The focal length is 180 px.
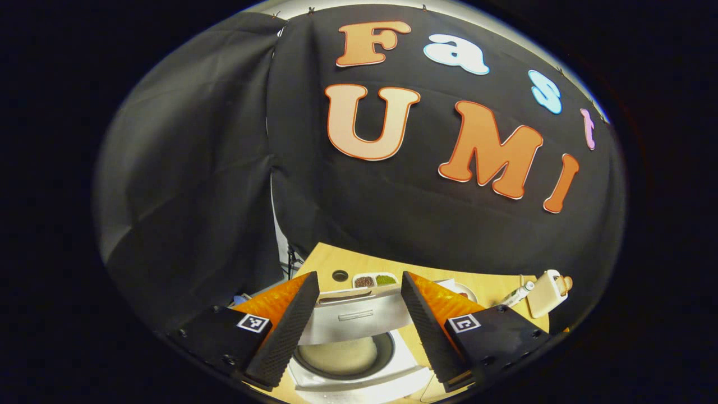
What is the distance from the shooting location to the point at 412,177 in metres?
0.59

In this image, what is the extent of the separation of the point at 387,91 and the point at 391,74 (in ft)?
0.25

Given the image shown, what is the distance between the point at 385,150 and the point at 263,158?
0.52 meters

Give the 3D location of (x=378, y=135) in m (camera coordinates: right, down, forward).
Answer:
(0.063, -0.258, 0.558)

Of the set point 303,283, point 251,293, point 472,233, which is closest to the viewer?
point 303,283

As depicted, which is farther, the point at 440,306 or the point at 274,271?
the point at 274,271

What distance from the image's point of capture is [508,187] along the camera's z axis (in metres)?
0.47

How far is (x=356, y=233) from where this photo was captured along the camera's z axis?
0.79 m

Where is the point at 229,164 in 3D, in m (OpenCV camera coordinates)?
(-0.483, -0.166, 0.522)

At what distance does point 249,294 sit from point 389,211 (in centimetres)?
89.4

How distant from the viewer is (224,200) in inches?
21.18

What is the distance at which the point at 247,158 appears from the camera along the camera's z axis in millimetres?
599

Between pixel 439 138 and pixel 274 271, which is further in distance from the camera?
pixel 274 271

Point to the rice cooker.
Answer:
(359, 359)

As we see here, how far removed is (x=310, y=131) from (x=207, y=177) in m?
0.44

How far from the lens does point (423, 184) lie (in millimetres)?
587

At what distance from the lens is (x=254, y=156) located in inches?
25.07

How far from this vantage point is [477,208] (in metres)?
0.55
